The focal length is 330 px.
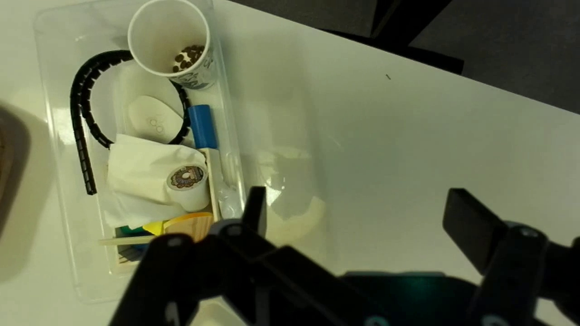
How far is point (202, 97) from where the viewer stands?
1.567ft

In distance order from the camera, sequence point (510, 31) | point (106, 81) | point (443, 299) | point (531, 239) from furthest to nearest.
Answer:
point (510, 31), point (106, 81), point (531, 239), point (443, 299)

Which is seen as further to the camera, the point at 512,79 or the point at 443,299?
the point at 512,79

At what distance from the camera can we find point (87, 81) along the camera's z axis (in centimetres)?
41.5

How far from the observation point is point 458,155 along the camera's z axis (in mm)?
480

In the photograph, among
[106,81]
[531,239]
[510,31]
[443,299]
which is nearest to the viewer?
[443,299]

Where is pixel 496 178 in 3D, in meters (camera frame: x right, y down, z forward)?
(0.295, 0.020, 0.481)

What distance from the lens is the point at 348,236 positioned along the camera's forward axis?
48.1cm

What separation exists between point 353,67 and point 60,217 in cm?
47.7

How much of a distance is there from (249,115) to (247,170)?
8.0 centimetres

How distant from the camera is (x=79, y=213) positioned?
0.48 metres

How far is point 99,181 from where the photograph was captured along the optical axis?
0.41 m

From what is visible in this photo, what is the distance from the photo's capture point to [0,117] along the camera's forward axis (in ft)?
1.57

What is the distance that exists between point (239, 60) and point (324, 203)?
239 millimetres

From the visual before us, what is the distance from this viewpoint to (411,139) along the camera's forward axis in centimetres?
48.0

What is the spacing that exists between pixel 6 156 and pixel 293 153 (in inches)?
14.85

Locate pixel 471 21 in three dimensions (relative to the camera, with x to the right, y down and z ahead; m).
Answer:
(0.683, -0.547, 1.270)

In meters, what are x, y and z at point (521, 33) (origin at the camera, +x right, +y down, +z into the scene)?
(0.877, -0.502, 1.273)

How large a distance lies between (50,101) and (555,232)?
29.61 inches

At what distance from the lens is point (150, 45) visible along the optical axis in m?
0.40

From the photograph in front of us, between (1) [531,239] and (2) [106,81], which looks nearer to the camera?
(1) [531,239]

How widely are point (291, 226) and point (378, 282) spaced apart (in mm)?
392

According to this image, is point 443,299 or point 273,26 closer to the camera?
point 443,299
